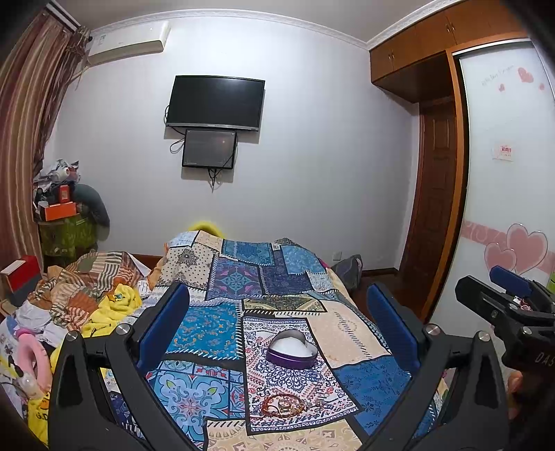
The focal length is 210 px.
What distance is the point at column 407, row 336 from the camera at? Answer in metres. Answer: 0.068
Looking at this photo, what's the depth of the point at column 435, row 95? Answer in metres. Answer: 1.423
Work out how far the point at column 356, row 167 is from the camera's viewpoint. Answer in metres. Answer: 1.835
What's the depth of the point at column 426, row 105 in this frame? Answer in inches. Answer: 64.9
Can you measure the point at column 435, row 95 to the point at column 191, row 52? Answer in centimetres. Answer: 234.1
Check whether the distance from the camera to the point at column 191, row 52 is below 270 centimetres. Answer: Yes.
